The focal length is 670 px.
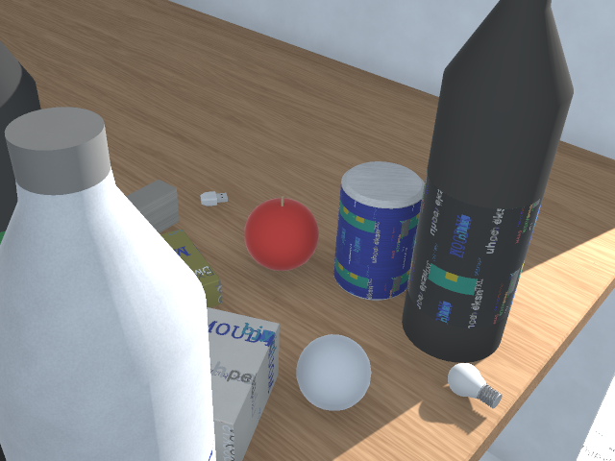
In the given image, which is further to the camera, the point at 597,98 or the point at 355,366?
the point at 597,98

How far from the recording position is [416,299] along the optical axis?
555mm

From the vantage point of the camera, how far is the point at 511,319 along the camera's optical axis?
1.998 ft

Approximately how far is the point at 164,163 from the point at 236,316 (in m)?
0.350

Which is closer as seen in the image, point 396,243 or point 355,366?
point 355,366

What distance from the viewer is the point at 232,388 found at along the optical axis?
0.455 metres

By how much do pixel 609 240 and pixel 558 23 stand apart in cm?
29.6

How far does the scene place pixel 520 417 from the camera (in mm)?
1166

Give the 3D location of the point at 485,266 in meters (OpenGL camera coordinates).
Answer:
(0.133, -0.027, -0.502)

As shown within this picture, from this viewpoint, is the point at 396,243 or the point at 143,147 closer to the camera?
the point at 396,243

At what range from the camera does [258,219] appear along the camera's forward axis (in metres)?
0.619

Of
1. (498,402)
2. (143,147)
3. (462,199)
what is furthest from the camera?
(143,147)

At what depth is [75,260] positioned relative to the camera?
0.217 metres

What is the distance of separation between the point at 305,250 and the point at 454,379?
181 mm

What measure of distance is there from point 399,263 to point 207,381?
34.7 centimetres

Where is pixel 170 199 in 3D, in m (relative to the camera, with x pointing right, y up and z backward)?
(-0.140, 0.032, -0.687)

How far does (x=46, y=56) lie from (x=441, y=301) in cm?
81.6

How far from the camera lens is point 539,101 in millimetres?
428

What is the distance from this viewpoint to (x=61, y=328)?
0.219 metres

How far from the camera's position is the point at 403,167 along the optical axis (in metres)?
0.604

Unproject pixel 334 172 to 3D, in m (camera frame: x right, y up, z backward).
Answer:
(0.033, 0.070, -0.809)

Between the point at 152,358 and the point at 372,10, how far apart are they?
0.882 m

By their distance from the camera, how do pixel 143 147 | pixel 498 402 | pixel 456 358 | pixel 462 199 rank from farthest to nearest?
pixel 143 147 → pixel 456 358 → pixel 498 402 → pixel 462 199
